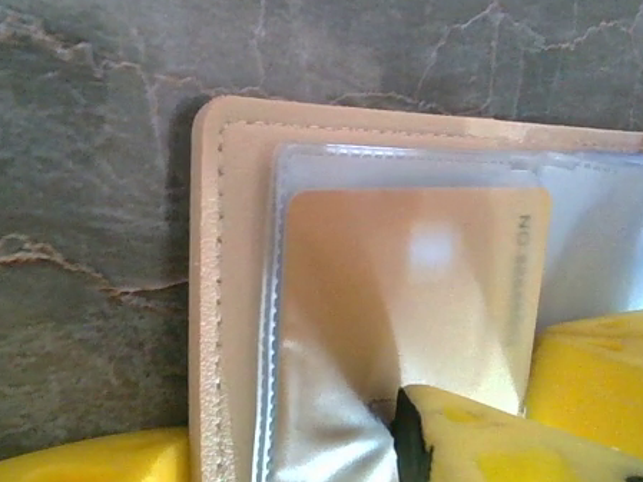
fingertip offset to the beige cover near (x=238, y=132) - 0.4 inches to the left, then 1.9 inches up, then 0.2 inches forward
